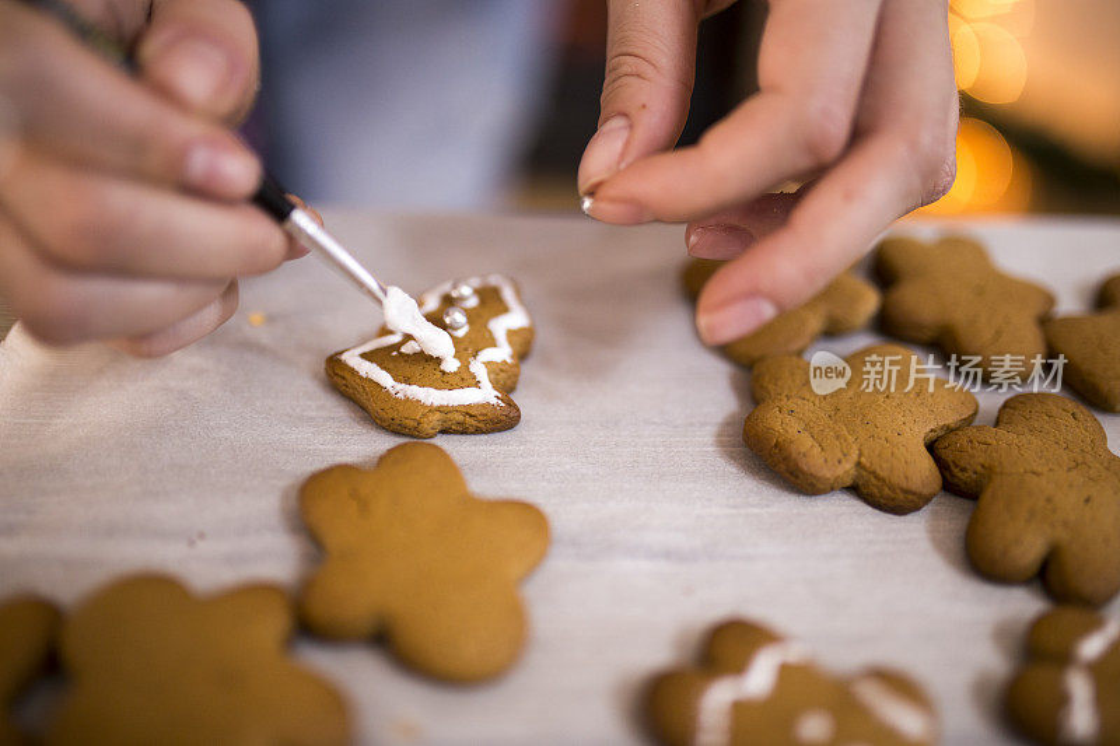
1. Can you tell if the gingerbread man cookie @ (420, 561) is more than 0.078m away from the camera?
Yes
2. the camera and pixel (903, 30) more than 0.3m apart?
No
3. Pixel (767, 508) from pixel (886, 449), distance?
0.029m
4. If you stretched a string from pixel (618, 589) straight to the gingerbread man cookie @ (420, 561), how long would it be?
0.037m
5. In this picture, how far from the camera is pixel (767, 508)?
0.200m
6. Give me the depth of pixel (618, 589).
0.183m
